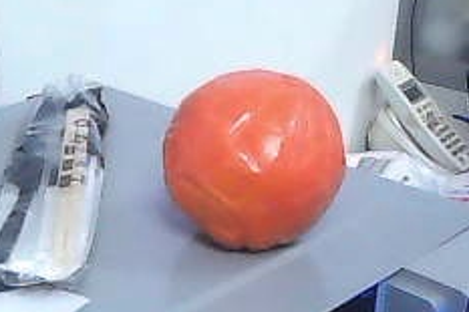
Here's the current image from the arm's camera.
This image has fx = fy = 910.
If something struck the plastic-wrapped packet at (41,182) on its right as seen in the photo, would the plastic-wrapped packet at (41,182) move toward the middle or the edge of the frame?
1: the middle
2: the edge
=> 2
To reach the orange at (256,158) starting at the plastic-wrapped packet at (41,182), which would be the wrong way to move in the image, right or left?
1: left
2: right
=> 1
